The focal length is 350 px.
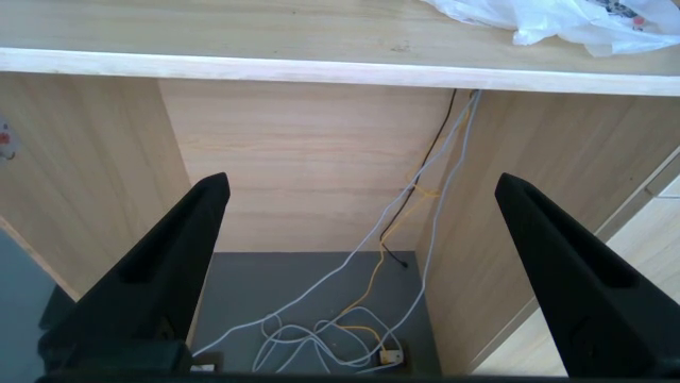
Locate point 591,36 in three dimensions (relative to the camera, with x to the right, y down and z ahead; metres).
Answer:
(0.218, -0.141, 0.312)

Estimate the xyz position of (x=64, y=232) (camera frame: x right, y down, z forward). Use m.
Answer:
(-0.423, 0.053, 0.532)

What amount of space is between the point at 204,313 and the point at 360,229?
577 mm

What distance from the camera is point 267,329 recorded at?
111.2 cm

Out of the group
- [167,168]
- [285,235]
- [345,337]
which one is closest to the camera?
[167,168]

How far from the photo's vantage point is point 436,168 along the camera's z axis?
102.6cm

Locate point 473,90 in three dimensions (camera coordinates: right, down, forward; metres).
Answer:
(0.303, -0.248, 0.826)

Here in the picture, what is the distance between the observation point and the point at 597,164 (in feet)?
1.677

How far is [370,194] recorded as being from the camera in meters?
1.103

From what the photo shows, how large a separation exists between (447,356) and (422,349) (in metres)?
0.098

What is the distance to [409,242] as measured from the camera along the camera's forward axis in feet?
4.183

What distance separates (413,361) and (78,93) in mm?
1060

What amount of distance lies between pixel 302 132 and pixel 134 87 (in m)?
0.386

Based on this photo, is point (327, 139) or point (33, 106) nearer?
point (33, 106)

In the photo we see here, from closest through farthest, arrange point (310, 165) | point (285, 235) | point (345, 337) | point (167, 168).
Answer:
point (167, 168) < point (310, 165) < point (345, 337) < point (285, 235)

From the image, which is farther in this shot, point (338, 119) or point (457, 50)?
point (338, 119)

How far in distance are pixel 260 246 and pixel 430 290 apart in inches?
23.77

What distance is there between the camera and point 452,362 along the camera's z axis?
1002 millimetres

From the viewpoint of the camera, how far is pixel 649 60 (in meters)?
0.313

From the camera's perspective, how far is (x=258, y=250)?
1284 millimetres

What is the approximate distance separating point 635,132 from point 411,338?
0.868 metres

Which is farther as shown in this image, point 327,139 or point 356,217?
point 356,217

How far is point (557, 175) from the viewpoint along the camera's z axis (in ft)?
1.943
